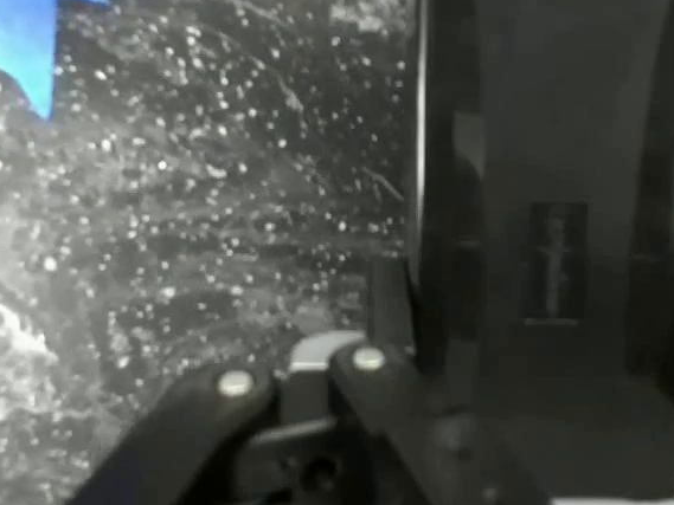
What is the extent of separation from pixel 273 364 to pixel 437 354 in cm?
3.9

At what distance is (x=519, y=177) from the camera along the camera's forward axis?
16.0 cm

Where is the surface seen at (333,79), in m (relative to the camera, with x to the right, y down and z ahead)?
(-0.001, -0.036, 0.178)

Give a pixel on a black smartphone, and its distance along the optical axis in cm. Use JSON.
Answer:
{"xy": [573, 84], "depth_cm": 15.5}

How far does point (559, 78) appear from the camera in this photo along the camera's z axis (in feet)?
0.509

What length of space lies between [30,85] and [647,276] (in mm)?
128

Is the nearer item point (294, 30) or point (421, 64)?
point (421, 64)

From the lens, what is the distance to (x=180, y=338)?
18.9 cm

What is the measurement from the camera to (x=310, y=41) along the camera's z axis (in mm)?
177

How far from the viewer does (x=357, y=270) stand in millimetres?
186

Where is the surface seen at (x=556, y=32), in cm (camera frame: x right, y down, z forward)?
(3.9, -4.0, 15.3)

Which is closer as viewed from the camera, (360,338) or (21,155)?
(360,338)

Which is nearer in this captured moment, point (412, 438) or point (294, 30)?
point (412, 438)

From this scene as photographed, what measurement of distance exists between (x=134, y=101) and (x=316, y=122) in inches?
1.48

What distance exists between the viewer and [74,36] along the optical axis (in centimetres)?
17.6

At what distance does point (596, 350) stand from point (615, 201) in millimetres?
30

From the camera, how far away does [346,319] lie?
188 mm

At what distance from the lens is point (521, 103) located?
156mm
